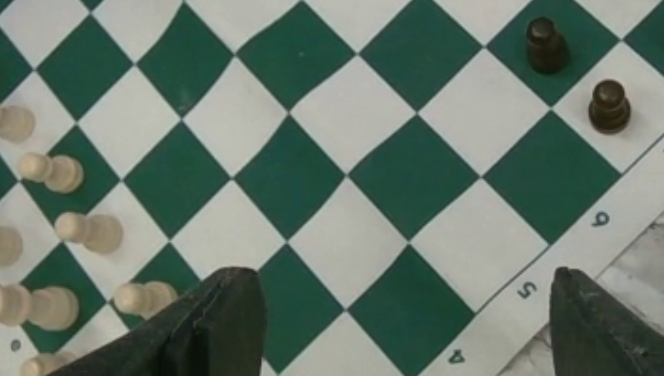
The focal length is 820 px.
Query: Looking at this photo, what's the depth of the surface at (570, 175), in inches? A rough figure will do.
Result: About 12in
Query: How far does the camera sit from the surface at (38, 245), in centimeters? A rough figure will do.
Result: About 37cm
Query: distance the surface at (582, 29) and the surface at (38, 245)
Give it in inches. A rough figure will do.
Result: About 10in
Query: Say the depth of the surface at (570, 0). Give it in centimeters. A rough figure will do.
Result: About 31cm
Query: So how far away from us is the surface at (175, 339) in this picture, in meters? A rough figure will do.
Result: About 0.11m
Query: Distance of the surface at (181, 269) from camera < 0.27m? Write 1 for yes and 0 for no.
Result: 0
